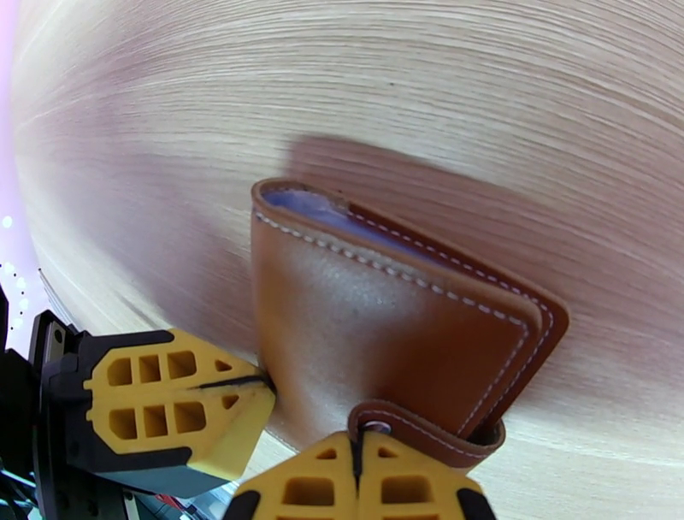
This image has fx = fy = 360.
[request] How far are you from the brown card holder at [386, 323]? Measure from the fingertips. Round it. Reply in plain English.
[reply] 4 centimeters in a straight line.
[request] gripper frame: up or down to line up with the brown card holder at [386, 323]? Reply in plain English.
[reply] Go up.
